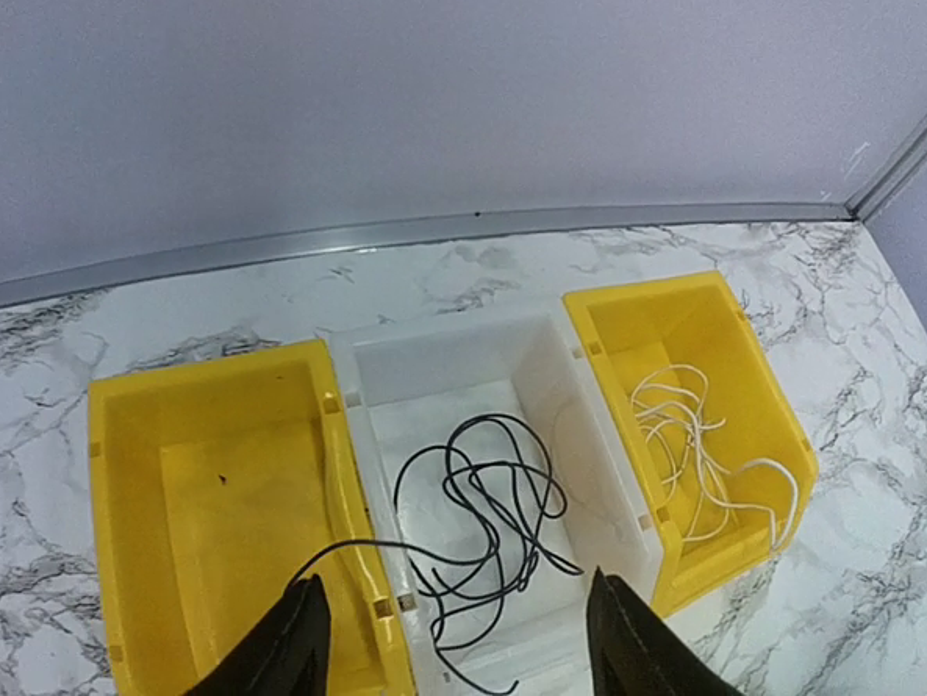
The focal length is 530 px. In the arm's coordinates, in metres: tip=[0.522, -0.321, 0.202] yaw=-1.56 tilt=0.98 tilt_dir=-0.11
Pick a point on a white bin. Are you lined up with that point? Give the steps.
White bin: at (415, 379)
Going straight down, the gripper lands at: (411, 610)
Gap right in the image ≈ 0.003 m
Gap up in the image ≈ 0.123 m
Image right, in the arm's axes = (cos(yaw), sin(yaw)) = (cos(-1.56), sin(-1.56)) = (0.011, -1.000)
Image up, in the arm's axes = (-sin(yaw), cos(yaw)) = (1.000, 0.011)
Move = gap right × image right + gap up × image up = 0.003 × (0.011, -1.000) + 0.123 × (1.000, 0.011) = (0.123, -0.002) m
Target = tip + move = (0.522, -0.321) + (0.123, -0.002) = (0.645, -0.323) m
Length of the move = √(0.123² + (-0.002)²) = 0.123 m
Lined up (within 0.02 m)? 0.123 ≥ 0.02, so no
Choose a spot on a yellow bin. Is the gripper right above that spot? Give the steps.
Yellow bin: at (222, 473)
Going straight down, the gripper lands at: (411, 610)
Gap right in the image ≈ -0.102 m
Gap up in the image ≈ 0.069 m
Image right, in the arm's axes = (cos(yaw), sin(yaw)) = (cos(-1.56), sin(-1.56)) = (0.011, -1.000)
Image up, in the arm's axes = (-sin(yaw), cos(yaw)) = (1.000, 0.011)
Move = gap right × image right + gap up × image up = -0.102 × (0.011, -1.000) + 0.069 × (1.000, 0.011) = (0.068, 0.103) m
Target = tip + move = (0.522, -0.321) + (0.068, 0.103) = (0.590, -0.218) m
Length of the move = √(0.068² + 0.103²) = 0.123 m
Lined up (within 0.02 m)? 0.123 ≥ 0.02, so no
